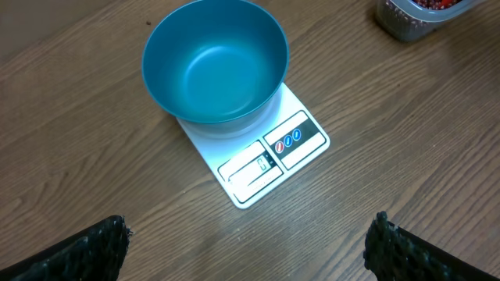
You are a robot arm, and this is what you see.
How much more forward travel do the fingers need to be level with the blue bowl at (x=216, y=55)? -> Around 0.302 m forward.
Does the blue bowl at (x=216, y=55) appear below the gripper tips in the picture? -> No.
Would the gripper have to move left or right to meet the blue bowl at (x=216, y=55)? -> Left, as far as I can tell.
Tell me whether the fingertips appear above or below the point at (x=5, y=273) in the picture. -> In the picture, the fingertips are above the point at (x=5, y=273).
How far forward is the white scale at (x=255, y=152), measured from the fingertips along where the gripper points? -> 0.221 m along the approach axis.
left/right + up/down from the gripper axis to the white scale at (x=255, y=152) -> It's 0.007 m right and 0.087 m down in the gripper's frame.
